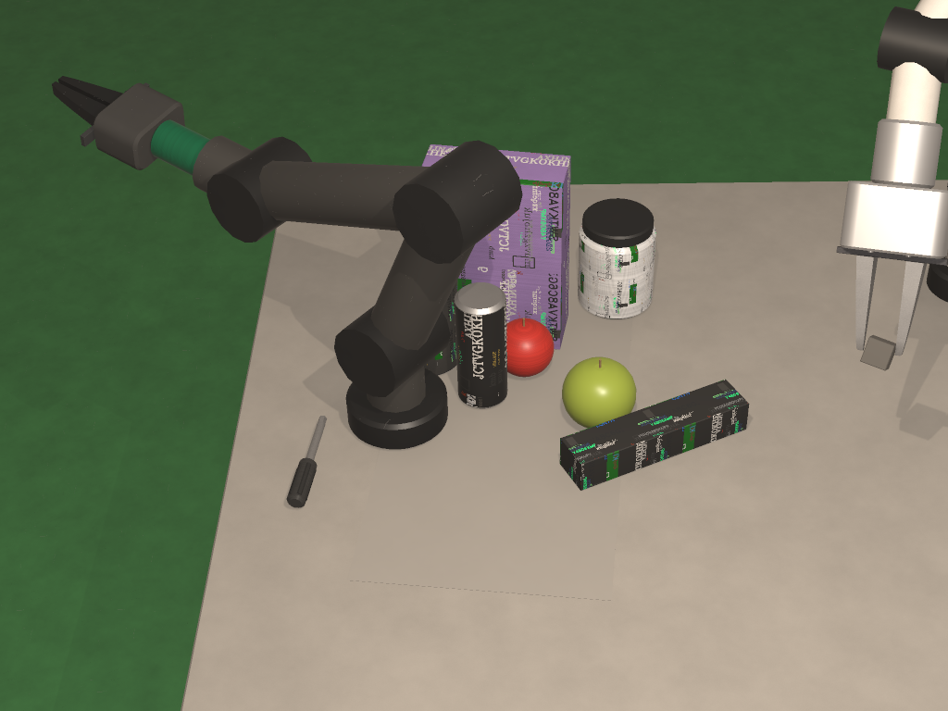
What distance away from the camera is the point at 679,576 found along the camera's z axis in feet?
4.822

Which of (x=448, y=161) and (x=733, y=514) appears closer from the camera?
(x=448, y=161)

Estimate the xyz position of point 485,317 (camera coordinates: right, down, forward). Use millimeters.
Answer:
(12, -39, 1575)

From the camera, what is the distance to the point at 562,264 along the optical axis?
1666 mm

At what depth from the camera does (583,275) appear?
175.2 centimetres

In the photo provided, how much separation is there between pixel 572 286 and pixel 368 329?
0.361 m

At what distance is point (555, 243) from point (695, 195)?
382mm

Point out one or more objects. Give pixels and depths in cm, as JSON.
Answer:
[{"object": "jar", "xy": [617, 258], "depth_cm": 170.9}, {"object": "screwdriver", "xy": [305, 470], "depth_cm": 156.4}]

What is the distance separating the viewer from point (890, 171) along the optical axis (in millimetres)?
1422

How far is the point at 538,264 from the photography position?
1.661 metres

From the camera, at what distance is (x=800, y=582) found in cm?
146.0

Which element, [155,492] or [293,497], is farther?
[155,492]

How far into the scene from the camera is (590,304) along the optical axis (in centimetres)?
176.5

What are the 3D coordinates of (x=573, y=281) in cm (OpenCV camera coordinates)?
(11.6, -8.6, 182.7)

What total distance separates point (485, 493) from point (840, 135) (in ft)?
7.194

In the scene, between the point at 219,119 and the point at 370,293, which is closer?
the point at 370,293

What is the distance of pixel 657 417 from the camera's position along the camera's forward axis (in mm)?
1585

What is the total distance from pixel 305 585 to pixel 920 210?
66.4cm
